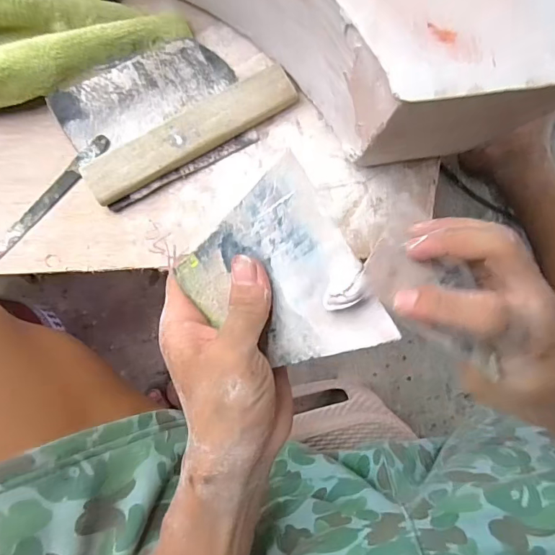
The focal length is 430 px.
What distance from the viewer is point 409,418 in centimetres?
65.2

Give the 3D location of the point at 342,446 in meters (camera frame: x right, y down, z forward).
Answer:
(0.070, 0.181, 0.464)

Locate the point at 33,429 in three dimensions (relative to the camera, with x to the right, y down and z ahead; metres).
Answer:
(-0.154, 0.096, 0.275)

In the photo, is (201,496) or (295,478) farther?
(295,478)

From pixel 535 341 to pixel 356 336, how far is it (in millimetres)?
93

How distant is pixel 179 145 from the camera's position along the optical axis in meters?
0.373

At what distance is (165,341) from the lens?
0.255 metres

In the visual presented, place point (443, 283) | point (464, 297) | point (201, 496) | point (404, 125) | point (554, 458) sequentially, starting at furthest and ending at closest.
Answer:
point (554, 458)
point (404, 125)
point (443, 283)
point (201, 496)
point (464, 297)

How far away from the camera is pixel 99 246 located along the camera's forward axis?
37.9cm

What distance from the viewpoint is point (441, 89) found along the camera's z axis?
10.28 inches

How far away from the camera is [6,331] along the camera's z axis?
0.942ft

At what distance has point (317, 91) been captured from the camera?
36.9 centimetres

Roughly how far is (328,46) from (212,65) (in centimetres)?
13.2

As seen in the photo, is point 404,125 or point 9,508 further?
point 404,125

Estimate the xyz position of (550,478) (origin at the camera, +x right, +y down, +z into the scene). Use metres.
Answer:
(0.209, 0.155, 0.332)

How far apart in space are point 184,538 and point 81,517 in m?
0.071

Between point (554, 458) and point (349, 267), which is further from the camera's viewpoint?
point (554, 458)

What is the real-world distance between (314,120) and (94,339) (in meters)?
0.429

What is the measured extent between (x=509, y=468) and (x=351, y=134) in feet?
0.991

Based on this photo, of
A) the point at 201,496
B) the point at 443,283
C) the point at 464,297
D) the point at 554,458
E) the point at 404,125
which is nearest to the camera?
the point at 464,297

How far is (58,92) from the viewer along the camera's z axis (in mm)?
366

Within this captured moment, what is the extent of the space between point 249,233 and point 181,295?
0.186ft

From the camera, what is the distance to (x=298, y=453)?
405 millimetres
